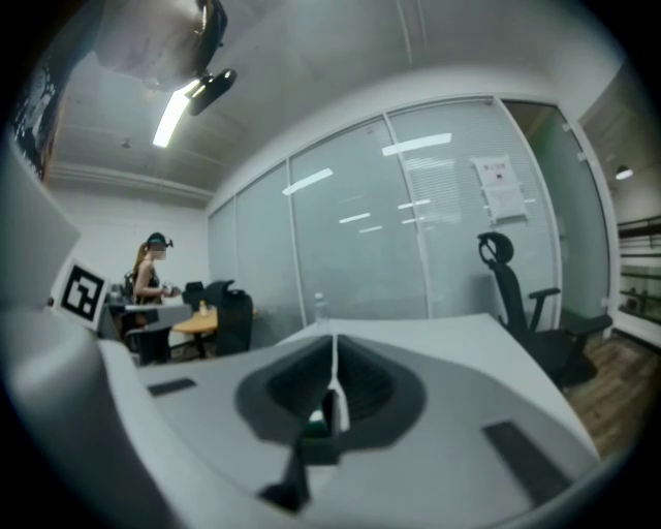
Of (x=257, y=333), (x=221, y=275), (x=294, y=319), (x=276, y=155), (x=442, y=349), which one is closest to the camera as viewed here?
(x=442, y=349)

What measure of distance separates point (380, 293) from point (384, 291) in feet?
0.12

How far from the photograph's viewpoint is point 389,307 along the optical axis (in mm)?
1091

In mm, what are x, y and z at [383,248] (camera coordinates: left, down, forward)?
(-361, -94, 1108)

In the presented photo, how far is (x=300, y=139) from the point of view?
1.47 m

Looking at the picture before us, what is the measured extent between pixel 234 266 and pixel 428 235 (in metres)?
2.33

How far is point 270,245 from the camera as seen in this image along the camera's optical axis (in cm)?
164.4

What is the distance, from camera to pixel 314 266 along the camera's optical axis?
1.38 m

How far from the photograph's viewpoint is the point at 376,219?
1.13 m

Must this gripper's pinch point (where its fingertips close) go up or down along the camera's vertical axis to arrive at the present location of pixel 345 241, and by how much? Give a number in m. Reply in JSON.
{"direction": "up", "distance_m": 0.215}

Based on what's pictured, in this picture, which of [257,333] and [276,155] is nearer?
[276,155]

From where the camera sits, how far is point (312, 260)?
4.568 ft

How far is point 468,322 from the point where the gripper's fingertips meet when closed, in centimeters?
80.1

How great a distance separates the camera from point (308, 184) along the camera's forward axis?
1.41m

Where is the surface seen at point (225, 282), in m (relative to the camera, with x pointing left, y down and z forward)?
(0.597, 0.117, 0.745)

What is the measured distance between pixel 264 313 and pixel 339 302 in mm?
1020

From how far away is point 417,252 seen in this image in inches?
39.33

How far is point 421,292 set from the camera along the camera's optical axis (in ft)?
3.24

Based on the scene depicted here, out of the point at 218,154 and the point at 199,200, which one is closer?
the point at 218,154

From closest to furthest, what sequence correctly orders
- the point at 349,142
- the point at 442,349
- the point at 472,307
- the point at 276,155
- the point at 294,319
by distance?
1. the point at 442,349
2. the point at 472,307
3. the point at 349,142
4. the point at 294,319
5. the point at 276,155

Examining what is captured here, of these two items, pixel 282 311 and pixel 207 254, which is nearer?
pixel 282 311

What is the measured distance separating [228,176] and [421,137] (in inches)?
111.63

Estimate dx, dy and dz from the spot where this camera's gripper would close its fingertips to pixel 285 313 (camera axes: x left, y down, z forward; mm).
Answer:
(514, 505, 1455)

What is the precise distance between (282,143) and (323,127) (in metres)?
0.59

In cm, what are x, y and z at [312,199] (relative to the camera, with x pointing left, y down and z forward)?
(20.7, -57.5, 138.7)

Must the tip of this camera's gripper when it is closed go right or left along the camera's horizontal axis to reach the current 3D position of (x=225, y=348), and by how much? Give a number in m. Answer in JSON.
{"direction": "left", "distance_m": 0.678}

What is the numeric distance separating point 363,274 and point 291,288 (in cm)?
74.8
